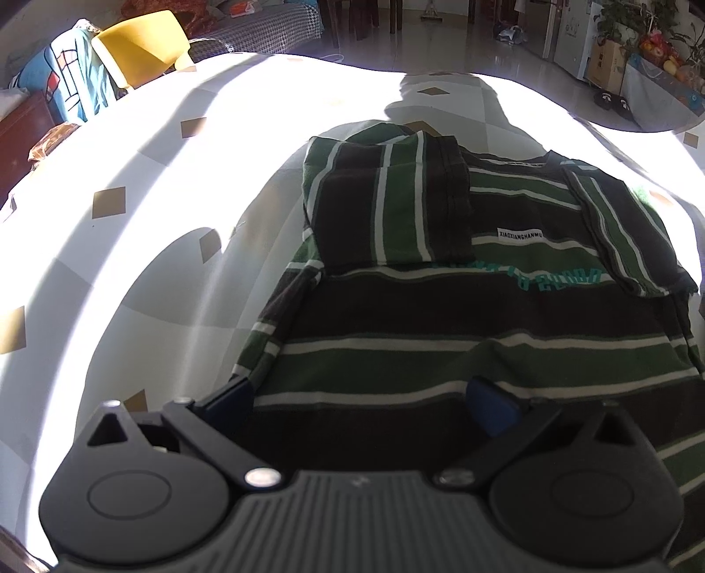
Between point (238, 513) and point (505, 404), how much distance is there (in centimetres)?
8.8

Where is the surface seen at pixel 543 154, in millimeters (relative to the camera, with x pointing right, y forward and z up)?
(238, 346, 195)

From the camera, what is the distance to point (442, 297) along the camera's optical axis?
192 mm

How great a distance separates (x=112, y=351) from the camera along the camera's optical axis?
0.232 meters

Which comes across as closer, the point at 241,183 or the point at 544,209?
the point at 544,209

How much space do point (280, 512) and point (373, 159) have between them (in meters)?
0.268

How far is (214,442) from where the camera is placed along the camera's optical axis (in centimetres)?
7.1

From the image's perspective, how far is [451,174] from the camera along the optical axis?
0.243 metres

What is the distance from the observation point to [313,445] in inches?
5.84

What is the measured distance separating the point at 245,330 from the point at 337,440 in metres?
0.096

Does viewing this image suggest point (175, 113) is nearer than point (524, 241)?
No

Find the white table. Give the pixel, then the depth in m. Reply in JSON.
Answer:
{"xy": [131, 185], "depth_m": 0.317}

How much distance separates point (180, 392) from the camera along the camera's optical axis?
0.655 ft

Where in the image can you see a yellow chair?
(136, 48)

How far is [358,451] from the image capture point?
0.146m

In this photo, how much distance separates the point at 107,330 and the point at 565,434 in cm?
33.9

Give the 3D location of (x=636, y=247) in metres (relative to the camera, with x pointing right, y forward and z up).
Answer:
(0.233, 0.200, 0.049)

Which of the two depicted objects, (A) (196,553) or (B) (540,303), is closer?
(A) (196,553)

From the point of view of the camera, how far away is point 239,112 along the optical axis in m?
0.432
